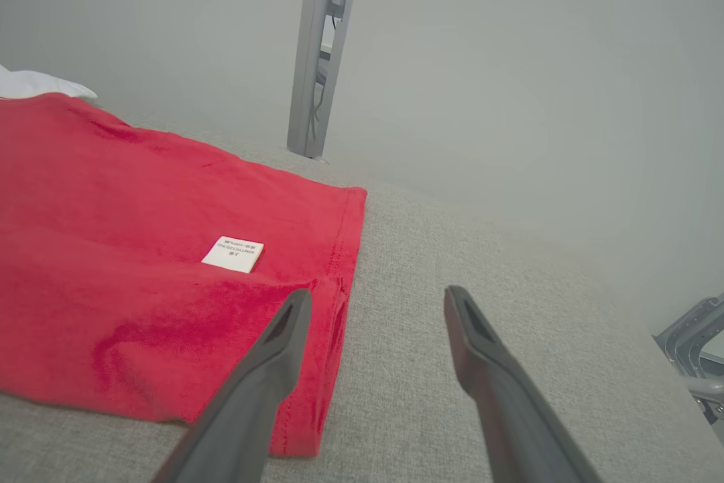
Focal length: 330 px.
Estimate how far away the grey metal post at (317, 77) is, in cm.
55.5
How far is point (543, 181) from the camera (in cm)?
60.0
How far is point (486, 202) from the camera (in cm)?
64.2
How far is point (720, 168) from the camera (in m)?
0.534
